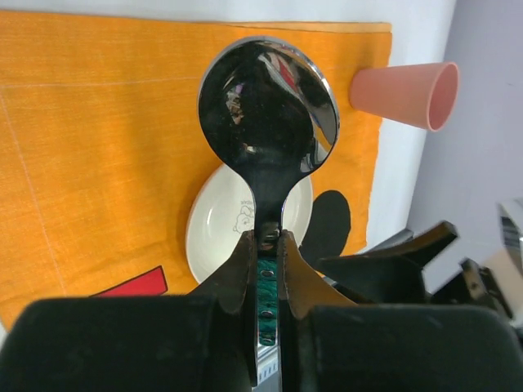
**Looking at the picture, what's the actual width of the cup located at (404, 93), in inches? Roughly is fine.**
3 inches.

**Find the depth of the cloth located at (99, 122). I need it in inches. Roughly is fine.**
10 inches.

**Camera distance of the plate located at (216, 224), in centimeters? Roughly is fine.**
38 centimeters.

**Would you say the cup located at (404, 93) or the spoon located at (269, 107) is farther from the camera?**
The cup.

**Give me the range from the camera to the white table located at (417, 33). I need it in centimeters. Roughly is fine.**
56 centimeters.

